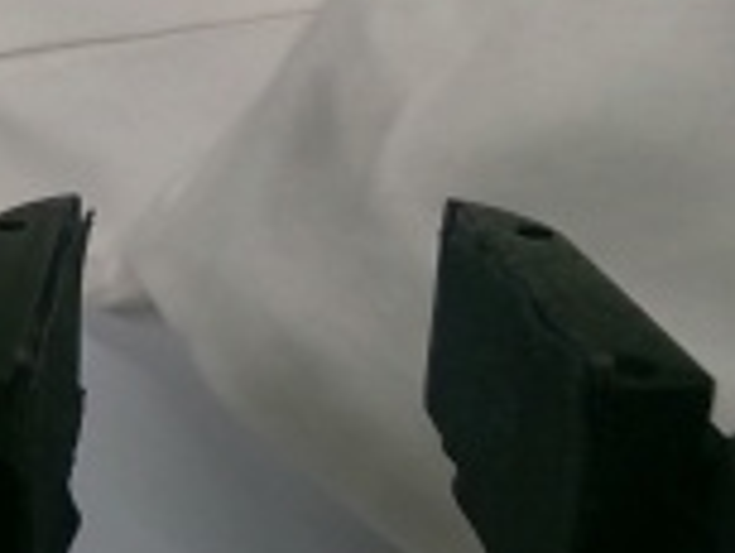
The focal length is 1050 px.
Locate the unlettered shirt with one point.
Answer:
(487, 36)

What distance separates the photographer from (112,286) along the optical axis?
0.552 feet

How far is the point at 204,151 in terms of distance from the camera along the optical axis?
181mm

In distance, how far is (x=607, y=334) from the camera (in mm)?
80

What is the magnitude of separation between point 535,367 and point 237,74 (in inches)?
4.78

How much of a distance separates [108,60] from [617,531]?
144 mm

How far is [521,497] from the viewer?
0.275 ft

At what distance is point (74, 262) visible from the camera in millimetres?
92

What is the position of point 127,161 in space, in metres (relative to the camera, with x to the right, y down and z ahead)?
(-0.043, -0.020, 0.181)

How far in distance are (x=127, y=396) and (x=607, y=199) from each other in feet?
0.252

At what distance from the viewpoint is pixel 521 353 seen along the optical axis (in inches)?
3.33

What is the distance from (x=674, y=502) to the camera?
0.251 feet

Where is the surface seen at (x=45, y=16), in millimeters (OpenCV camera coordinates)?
(-63, -51, 196)

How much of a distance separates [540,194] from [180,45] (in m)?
0.090

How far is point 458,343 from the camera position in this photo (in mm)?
96
